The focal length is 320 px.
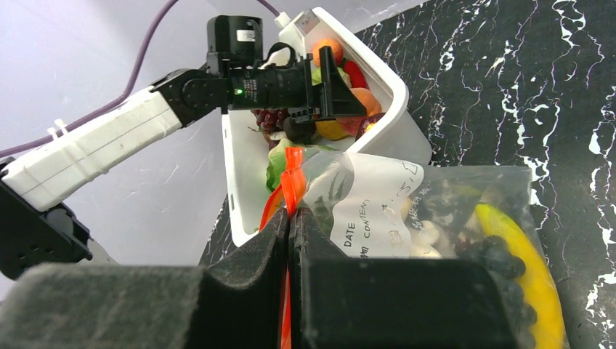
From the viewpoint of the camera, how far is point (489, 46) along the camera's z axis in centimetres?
47.7

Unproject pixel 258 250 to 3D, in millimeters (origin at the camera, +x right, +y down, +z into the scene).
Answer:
(-14, 21, 90)

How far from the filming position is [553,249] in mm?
317

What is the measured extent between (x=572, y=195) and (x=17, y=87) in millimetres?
918

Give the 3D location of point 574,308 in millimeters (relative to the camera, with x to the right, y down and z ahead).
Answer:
(245, 120, 287)

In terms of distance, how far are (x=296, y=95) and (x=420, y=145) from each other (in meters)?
0.186

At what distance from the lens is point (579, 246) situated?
0.996ft

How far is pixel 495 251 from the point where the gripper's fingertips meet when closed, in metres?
0.229

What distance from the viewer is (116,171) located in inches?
28.64

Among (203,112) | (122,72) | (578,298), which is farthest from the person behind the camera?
(122,72)

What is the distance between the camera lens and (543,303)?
0.270m

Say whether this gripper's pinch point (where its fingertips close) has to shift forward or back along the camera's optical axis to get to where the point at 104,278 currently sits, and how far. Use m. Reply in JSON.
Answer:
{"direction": "back", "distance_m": 0.117}

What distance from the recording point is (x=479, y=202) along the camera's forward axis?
307mm

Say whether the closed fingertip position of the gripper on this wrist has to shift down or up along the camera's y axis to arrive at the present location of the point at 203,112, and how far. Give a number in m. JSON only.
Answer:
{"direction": "up", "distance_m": 0.099}

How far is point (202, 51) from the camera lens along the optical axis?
86.1 centimetres

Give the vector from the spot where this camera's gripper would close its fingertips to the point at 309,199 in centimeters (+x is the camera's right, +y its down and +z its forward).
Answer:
(0.9, -0.7, -0.1)

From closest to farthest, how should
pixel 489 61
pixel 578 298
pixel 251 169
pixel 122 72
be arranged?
pixel 578 298 < pixel 489 61 < pixel 251 169 < pixel 122 72

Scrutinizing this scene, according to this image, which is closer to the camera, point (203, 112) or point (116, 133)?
point (116, 133)

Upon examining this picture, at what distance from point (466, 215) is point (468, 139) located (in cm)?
18.0

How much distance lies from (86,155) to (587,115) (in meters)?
0.560

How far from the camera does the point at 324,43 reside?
64.3 cm

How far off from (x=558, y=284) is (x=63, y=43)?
3.045 ft

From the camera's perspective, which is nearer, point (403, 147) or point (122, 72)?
point (403, 147)

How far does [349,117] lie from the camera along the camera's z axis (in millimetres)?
489

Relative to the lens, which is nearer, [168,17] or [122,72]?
[122,72]

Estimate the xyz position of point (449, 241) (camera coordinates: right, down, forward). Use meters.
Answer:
(0.125, 0.057, 0.278)

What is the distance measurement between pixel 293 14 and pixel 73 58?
0.520 meters
